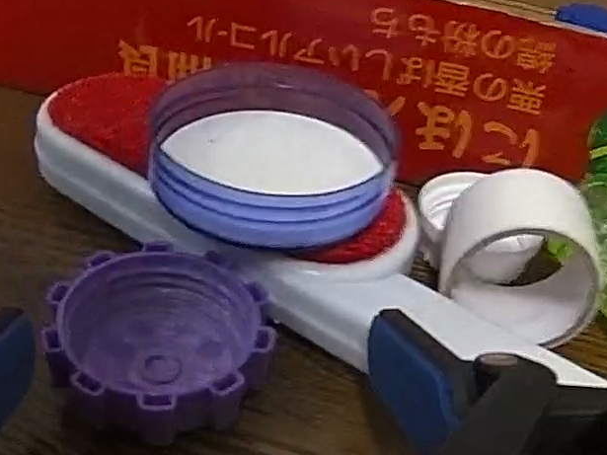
Input: If the image were rotated by two quarter turns, would the purple ridged lid sit on the right or left?
Output: right
Input: For a grab at the centre of this view, which way would the grab be too far relative to the purple ridged lid, right or left?
Output: right
